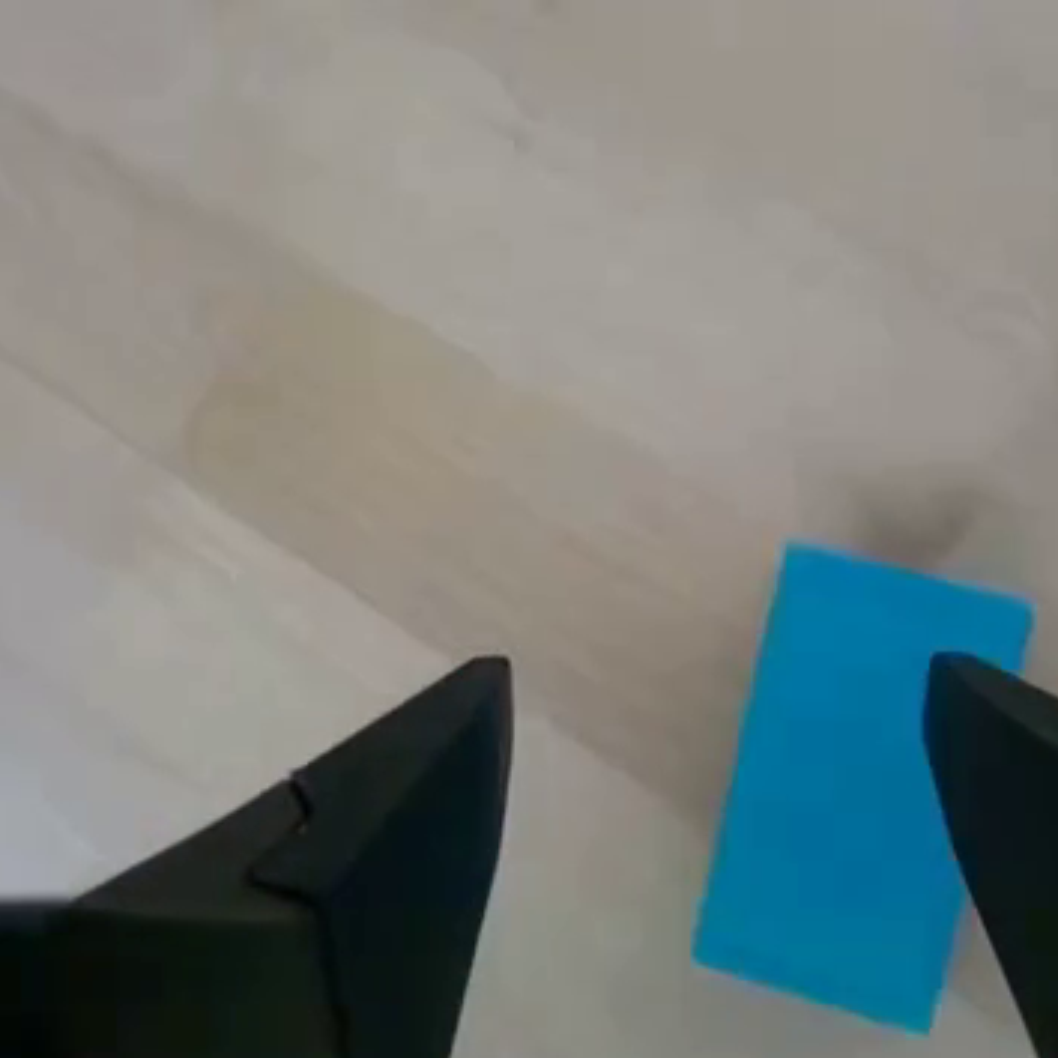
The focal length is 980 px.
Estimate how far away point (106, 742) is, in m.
0.184
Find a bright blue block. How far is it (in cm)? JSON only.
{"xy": [850, 781], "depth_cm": 13.0}
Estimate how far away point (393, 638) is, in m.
0.170
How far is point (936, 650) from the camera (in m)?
0.130
